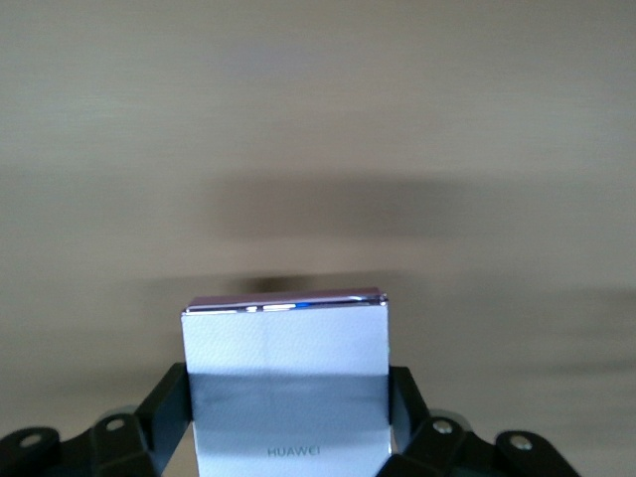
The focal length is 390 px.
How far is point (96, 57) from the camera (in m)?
0.162
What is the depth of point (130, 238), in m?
0.178
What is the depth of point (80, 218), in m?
0.174
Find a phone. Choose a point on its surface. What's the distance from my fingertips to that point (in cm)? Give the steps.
Where the fingertips would meet: at (295, 380), depth ≈ 16.4 cm
Phone: at (288, 368), depth ≈ 13.5 cm
Ahead = object depth - fingertip depth = 13.5 - 16.4 = -2.9 cm
Right of the fingertips ≈ 0.0 cm
Down from the fingertips ≈ -1.5 cm
Straight-line distance = sqrt(ahead^2 + right^2 + down^2) = sqrt((-2.9)^2 + 0.0^2 + (-1.5)^2) = 3.3 cm
